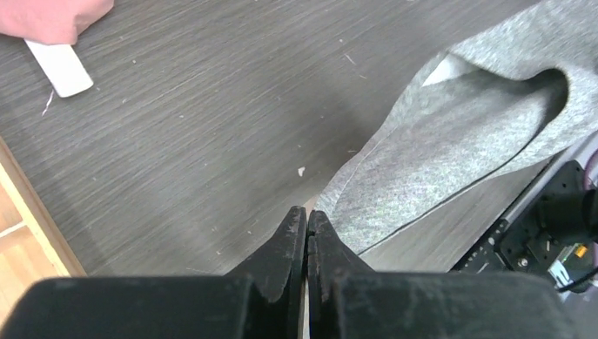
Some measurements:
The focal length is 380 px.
measured depth of the white tag at column 60, row 65 ... 32.9 centimeters
the point at column 366, row 193 depth estimate ... 16.8 centimeters
which farther the cloth at column 465, row 139 vs the point at column 175, row 177 ... the point at column 175, row 177
